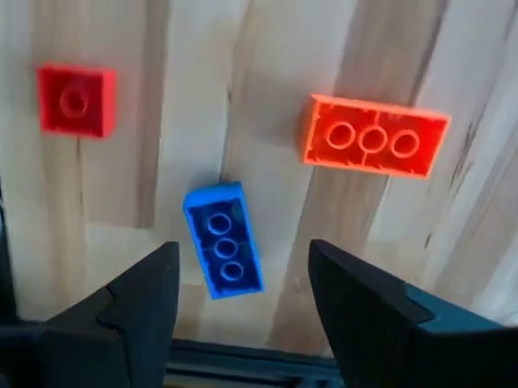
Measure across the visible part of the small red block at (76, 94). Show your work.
Physical size: about 3.3 cm
Opposite edges: (76, 66), (76, 135)
Apparent size = 135 - 66 = 69 px
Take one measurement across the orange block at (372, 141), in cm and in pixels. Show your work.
Physical size: about 3.4 cm
Opposite edges: (368, 172), (378, 102)
Apparent size = sqrt((378 - 368)^2 + (172 - 102)^2) = 71 px
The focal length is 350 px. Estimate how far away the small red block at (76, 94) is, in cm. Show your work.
Distance = focal length * physical size / apparent size = 350 * 3.3 / 69 = 16.7 cm
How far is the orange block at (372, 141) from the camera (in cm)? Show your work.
Distance = focal length * physical size / apparent size = 350 * 3.4 / 71 = 16.8 cm
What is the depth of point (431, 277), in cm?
23.0
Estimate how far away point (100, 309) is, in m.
0.064
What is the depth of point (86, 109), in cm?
16.9
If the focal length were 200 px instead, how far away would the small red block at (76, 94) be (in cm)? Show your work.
Distance = focal length * physical size / apparent size = 200 * 3.3 / 69 = 9.6 cm
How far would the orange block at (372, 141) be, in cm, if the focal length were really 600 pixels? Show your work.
Distance = focal length * physical size / apparent size = 600 * 3.4 / 71 = 28.7 cm
